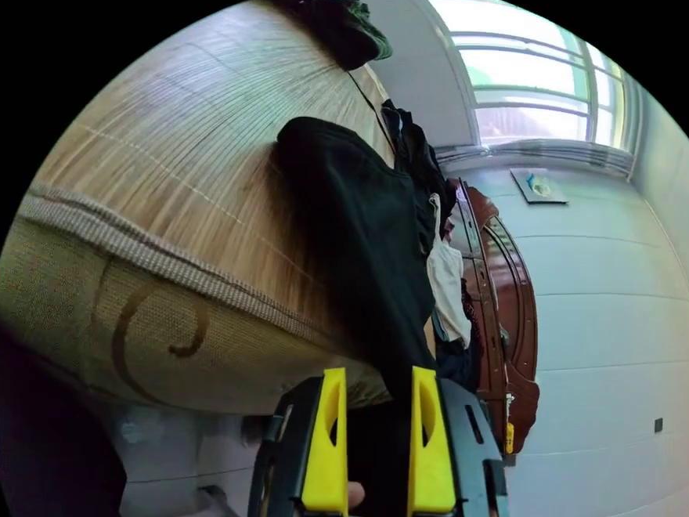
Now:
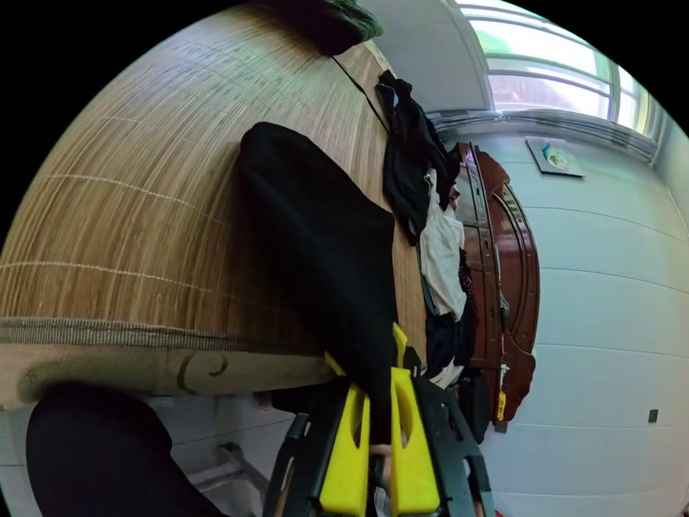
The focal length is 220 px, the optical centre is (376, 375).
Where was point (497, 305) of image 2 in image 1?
[497, 334]
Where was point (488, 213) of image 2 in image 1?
[481, 244]
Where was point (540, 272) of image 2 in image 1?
[535, 299]
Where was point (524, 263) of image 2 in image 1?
[520, 292]
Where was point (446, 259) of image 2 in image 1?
[450, 286]
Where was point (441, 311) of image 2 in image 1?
[450, 337]
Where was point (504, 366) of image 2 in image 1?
[509, 396]
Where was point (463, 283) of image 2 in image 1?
[467, 311]
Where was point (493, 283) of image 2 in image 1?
[492, 313]
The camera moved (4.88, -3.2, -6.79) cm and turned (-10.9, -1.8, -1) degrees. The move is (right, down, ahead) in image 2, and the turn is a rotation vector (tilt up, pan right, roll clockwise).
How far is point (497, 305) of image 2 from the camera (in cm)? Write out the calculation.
Same point in image 1: (497, 334)
Lens distortion: too large to triangulate
Depth by eye: about 129.2 cm
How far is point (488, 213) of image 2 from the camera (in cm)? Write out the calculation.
Same point in image 1: (481, 244)
Lens distortion: too large to triangulate
Depth by eye: about 128.0 cm
